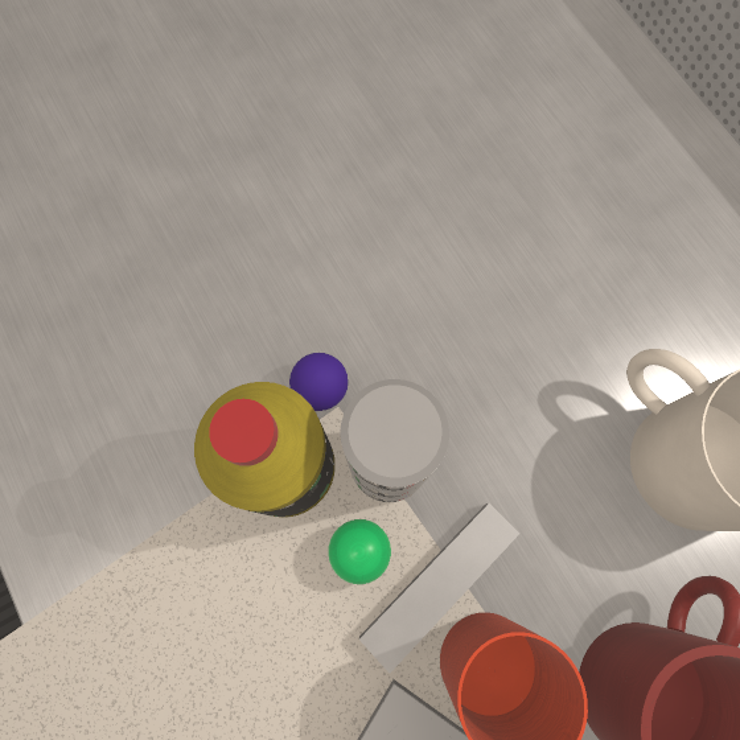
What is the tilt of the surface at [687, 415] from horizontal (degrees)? 90
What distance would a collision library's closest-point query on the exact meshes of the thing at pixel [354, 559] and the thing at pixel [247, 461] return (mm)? 22
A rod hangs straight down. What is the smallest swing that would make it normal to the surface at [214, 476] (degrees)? 53
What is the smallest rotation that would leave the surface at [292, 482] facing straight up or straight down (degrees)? 53
